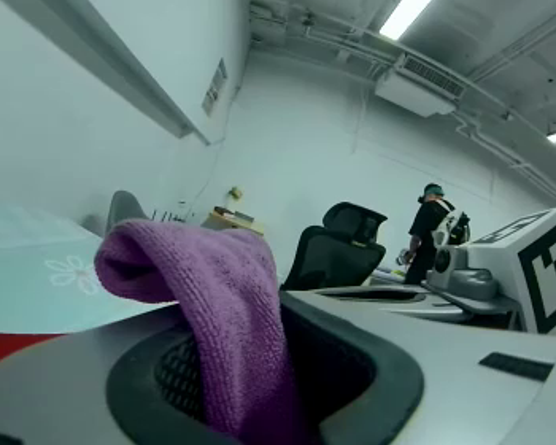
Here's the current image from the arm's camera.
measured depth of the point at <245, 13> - 1.9 m
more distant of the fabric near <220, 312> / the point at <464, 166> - The point at <464, 166>
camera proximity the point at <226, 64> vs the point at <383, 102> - The point at <226, 64>
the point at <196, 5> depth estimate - 1.0 m
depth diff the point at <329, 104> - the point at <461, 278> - 2.7 m
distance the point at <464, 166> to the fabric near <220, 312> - 4.3 m
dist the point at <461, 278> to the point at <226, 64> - 2.6 m
